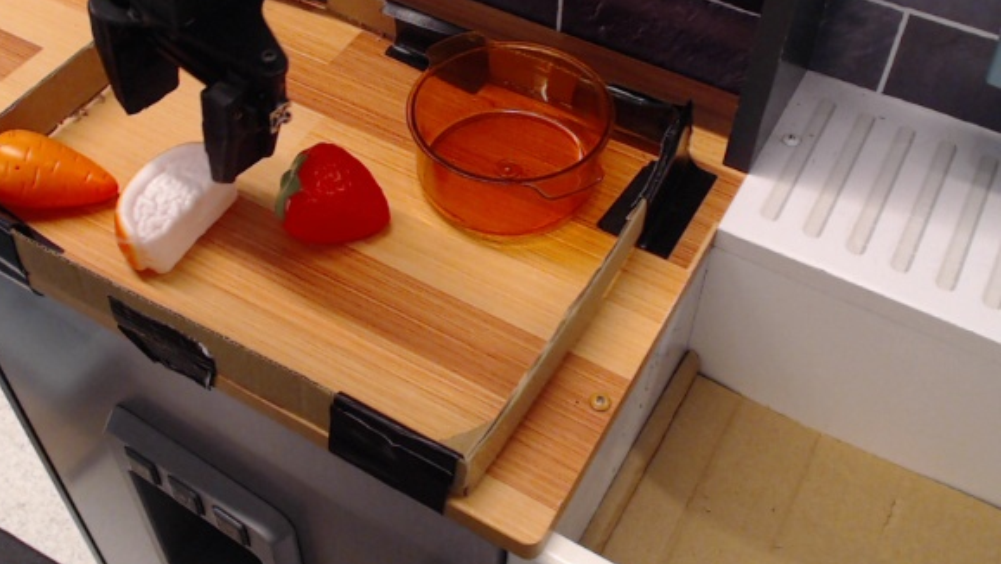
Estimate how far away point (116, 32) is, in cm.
39.2
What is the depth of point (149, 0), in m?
0.362
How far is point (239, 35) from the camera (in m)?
0.360
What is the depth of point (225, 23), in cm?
36.3
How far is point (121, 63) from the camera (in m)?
0.403
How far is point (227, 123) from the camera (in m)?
0.367
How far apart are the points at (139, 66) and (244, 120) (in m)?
0.068
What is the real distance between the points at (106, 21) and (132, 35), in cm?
1.4
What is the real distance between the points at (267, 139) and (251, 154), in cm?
0.9
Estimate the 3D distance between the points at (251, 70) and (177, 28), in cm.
3.2
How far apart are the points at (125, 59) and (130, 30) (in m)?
0.013
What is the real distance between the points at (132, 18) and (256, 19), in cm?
5.8
